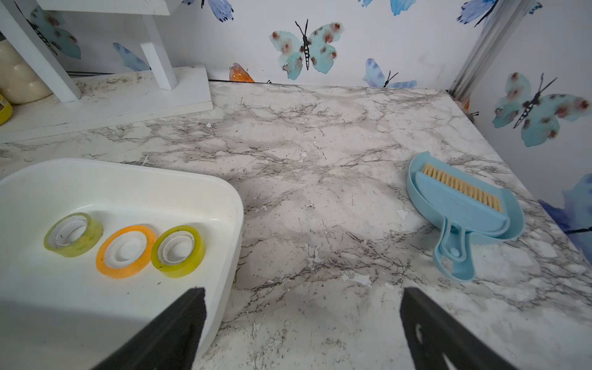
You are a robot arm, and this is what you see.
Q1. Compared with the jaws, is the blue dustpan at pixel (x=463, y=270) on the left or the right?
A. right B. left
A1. A. right

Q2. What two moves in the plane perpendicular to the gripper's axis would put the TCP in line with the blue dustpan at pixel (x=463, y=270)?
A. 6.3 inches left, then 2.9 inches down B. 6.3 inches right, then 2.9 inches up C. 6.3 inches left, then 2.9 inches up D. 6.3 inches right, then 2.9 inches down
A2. D. 6.3 inches right, then 2.9 inches down

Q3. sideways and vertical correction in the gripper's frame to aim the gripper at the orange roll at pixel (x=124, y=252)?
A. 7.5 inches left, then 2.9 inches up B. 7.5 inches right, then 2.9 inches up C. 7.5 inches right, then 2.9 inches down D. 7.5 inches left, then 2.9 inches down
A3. D. 7.5 inches left, then 2.9 inches down

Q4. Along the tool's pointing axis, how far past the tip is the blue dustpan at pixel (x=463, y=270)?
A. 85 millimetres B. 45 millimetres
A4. A. 85 millimetres

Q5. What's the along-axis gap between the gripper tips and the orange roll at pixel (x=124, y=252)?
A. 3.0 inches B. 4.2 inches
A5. B. 4.2 inches

